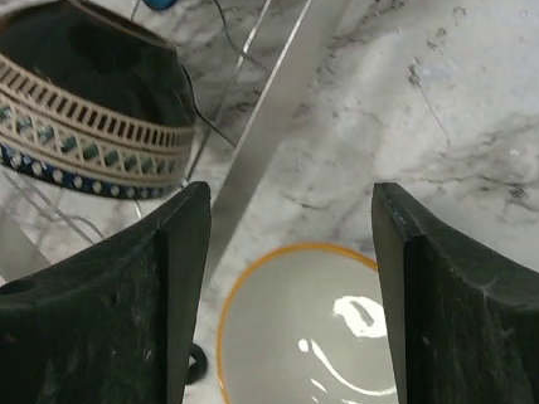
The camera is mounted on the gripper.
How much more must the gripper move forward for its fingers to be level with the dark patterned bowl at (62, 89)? Around 47 mm
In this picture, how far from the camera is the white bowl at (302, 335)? Around 266 mm
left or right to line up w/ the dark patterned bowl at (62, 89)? Left
